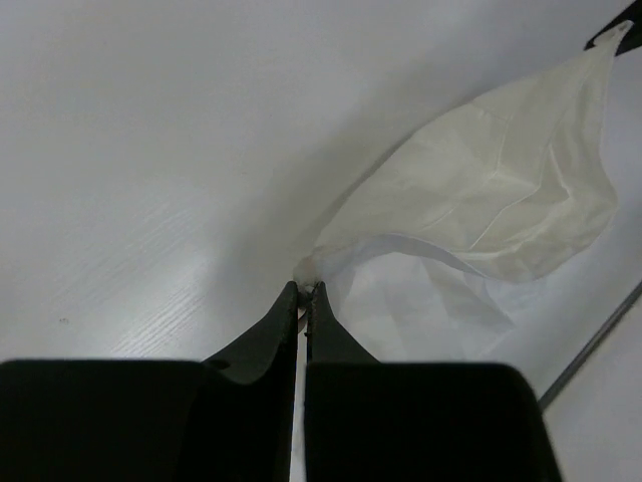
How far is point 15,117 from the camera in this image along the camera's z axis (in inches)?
14.25

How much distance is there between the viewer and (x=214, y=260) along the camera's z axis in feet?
1.28

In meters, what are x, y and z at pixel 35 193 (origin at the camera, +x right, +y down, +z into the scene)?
(-0.265, -0.048, 0.362)

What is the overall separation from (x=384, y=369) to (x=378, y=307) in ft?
1.29

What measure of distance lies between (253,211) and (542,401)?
39.5cm

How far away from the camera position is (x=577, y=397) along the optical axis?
463 mm

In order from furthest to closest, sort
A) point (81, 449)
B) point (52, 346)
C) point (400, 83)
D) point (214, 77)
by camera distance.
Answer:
point (400, 83) > point (214, 77) > point (52, 346) > point (81, 449)

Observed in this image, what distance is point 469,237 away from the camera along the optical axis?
377 mm

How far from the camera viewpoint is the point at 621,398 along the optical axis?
0.47 m

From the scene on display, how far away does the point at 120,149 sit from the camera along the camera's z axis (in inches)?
14.90

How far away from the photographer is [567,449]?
457 millimetres

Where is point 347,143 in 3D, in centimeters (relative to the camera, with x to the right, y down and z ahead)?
(2.8, -10.9, 42.2)

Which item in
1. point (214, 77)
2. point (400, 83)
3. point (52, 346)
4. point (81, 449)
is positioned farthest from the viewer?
point (400, 83)

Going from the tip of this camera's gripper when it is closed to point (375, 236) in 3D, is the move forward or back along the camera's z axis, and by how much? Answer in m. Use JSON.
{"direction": "forward", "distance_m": 0.257}

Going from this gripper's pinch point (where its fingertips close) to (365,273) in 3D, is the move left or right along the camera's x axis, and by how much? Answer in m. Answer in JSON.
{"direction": "right", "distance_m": 0.053}

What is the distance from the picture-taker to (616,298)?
48.6cm

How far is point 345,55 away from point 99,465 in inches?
18.08

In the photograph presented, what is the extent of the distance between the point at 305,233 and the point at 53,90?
10.85 inches

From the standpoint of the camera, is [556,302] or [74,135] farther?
[556,302]

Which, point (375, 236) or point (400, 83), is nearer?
point (375, 236)

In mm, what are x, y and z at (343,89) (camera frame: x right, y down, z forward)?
(24, -167, 425)

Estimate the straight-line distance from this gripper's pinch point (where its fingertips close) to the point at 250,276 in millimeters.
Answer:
257

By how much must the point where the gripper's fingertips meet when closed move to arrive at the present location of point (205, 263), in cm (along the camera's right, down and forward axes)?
(-10.8, 0.2, 24.0)

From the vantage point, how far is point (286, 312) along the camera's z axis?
0.11 m

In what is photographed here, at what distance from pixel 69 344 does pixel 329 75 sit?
14.61 inches

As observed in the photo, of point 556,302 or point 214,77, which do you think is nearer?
point 214,77

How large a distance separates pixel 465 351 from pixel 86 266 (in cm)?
40.1
